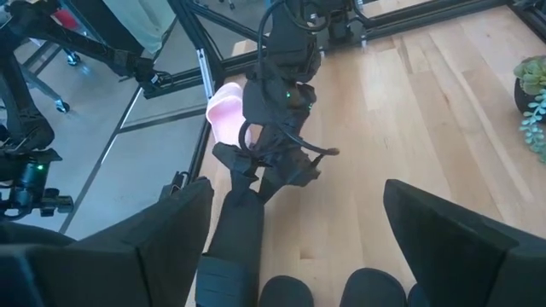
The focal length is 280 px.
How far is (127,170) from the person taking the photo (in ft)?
6.321

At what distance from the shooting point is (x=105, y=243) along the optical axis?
0.061 meters

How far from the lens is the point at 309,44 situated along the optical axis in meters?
0.364

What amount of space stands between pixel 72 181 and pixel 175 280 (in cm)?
249.5

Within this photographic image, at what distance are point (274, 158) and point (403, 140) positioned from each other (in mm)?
254

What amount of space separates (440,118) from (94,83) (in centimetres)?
357.7

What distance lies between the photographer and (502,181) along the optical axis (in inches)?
15.61

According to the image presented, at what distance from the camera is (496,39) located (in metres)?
0.563

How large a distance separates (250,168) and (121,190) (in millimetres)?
1734

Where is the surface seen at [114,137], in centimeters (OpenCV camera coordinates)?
(-129.6, -11.8, 226.5)

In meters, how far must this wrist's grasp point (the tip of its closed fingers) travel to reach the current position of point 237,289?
0.312

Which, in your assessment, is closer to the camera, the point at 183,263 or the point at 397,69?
the point at 183,263

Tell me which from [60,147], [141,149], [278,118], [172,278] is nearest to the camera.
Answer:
[172,278]

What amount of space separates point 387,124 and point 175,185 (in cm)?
43.9

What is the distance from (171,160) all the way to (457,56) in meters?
1.653

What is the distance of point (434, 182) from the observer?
0.430m

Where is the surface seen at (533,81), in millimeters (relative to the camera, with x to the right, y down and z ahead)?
(382, -103, 399)

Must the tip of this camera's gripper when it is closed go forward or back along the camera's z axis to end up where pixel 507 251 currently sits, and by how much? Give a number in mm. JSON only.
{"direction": "back", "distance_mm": 53}

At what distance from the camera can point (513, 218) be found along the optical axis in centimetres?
36.4

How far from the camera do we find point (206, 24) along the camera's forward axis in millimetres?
759

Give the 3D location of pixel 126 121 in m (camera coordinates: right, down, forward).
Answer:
(-1.247, -0.262, 2.360)

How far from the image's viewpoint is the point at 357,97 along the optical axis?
602 millimetres

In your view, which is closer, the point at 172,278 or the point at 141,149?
the point at 172,278

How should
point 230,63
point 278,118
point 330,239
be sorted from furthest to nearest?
point 230,63 → point 330,239 → point 278,118

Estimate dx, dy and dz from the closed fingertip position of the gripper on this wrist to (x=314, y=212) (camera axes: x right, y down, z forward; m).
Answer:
(0.061, 0.085, 0.360)

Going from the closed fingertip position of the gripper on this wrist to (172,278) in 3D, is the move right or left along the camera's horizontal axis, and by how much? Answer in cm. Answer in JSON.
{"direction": "left", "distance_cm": 3.9}

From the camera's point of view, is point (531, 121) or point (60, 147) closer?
point (531, 121)
